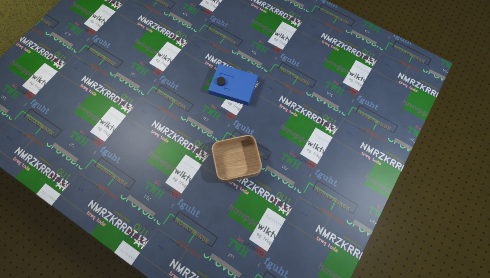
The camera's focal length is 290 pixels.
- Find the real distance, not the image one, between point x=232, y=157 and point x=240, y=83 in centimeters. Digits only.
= 24.6
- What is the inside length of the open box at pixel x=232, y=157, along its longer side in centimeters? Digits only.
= 12.9
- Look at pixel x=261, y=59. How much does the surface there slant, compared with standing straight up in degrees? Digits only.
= 90
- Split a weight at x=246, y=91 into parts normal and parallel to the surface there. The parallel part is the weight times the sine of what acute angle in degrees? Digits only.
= 0
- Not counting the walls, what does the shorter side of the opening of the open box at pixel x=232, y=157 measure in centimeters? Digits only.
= 11.4
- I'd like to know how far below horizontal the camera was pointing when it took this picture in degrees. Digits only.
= 72
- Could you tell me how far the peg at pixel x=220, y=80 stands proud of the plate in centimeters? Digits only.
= 1.1
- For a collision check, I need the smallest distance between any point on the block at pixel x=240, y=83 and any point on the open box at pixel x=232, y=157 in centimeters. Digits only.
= 11.7
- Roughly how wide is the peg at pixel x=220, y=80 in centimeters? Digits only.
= 2.8
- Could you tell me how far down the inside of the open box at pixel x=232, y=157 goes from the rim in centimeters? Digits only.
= 4.3
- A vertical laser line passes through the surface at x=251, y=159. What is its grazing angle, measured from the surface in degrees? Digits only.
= 90
